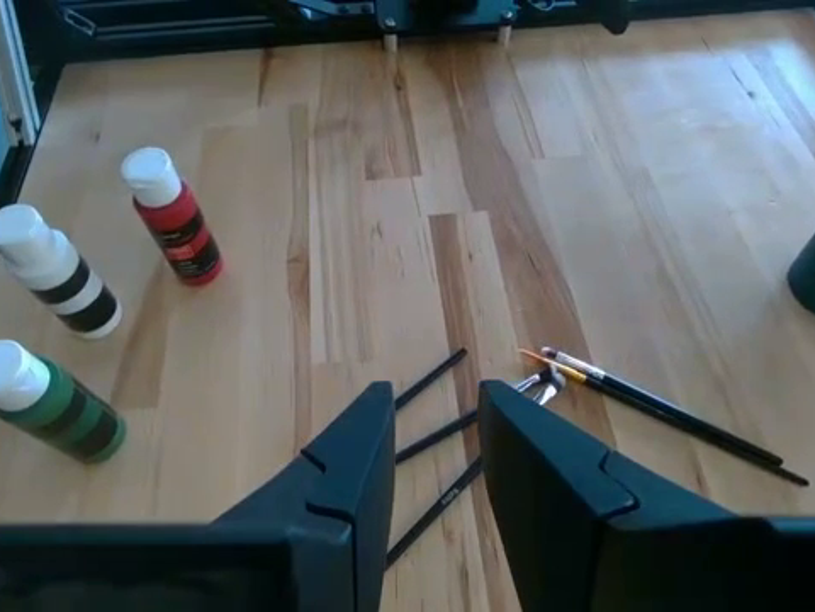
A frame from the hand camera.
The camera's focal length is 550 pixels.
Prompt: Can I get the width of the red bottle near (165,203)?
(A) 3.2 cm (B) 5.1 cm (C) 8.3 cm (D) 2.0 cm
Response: (A) 3.2 cm

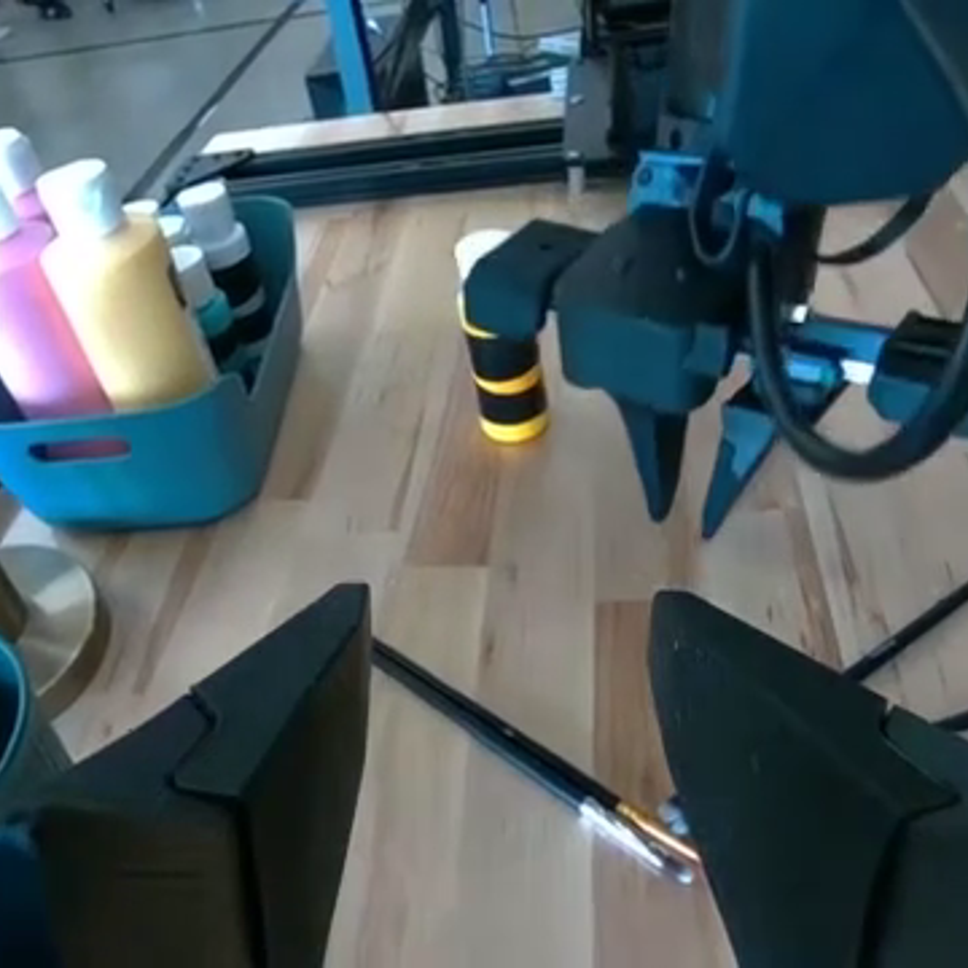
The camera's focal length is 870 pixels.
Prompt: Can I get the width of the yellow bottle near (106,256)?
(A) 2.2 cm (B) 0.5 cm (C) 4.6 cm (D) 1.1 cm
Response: (C) 4.6 cm

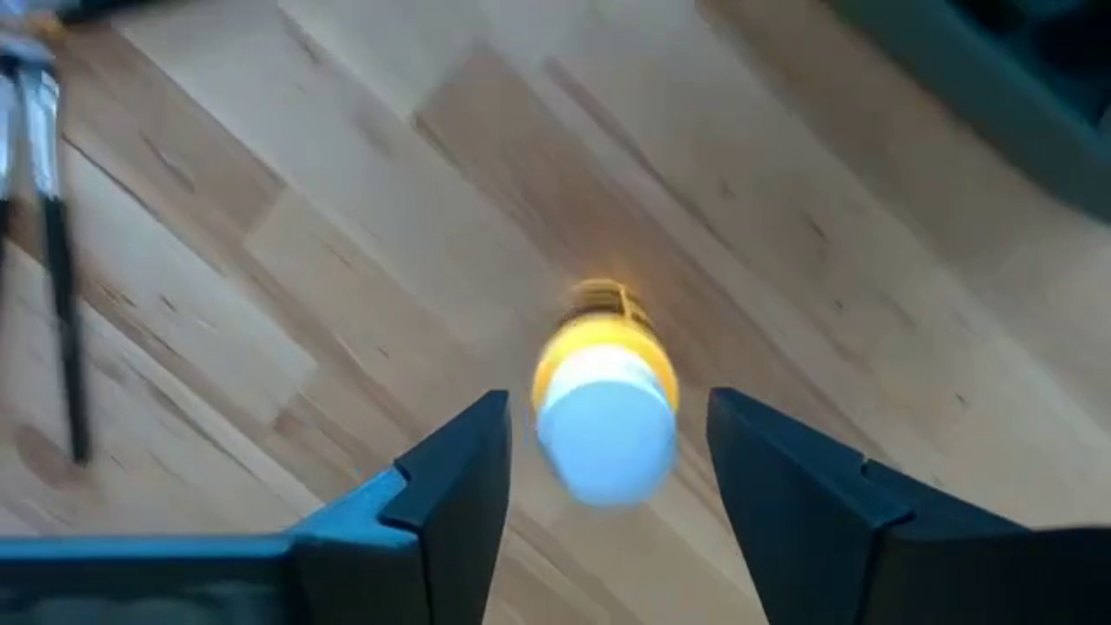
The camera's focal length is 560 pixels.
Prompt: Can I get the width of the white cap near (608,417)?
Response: 2.4 cm

